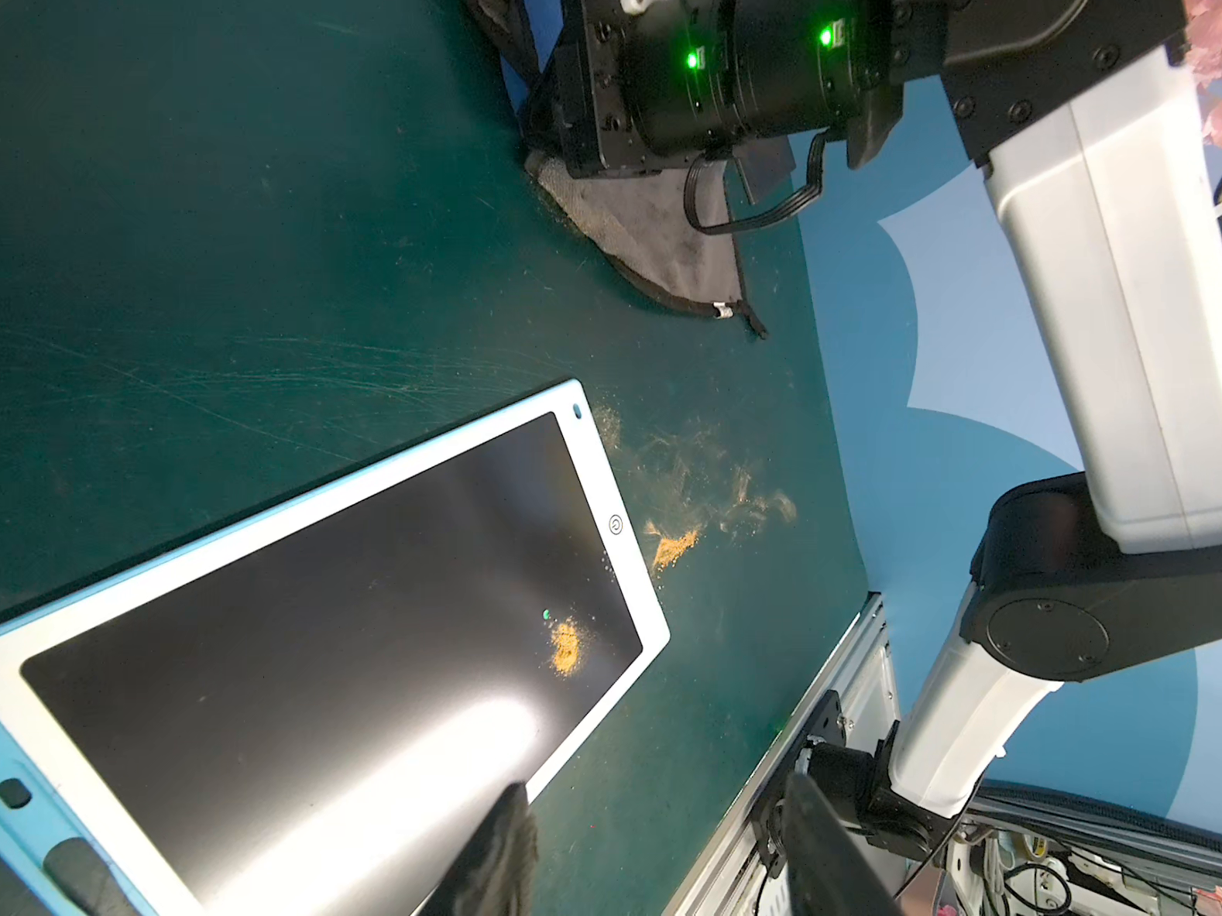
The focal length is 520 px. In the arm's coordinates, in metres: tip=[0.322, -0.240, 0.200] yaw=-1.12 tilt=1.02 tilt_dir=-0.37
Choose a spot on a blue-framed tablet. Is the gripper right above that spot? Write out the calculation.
Blue-framed tablet: at (273, 714)
Where the gripper would land: (316, 660)
Gap right in the image ≈ -0.013 m
Gap up in the image ≈ -0.017 m
Image right, in the arm's axes = (cos(yaw), sin(yaw)) = (cos(-1.12), sin(-1.12)) = (0.436, -0.900)
Image up, in the arm's axes = (-sin(yaw), cos(yaw)) = (0.900, 0.436)
Move = gap right * image right + gap up * image up = -0.013 * (0.436, -0.900) + (-0.017) * (0.900, 0.436) = (-0.021, 0.004) m
Target = tip + move = (0.322, -0.240) + (-0.021, 0.004) = (0.301, -0.236) m
Length of the move = sqrt((-0.021)^2 + 0.004^2) = 0.021 m
Lined up (within 0.02 m)? 0.021 >= 0.02, so no
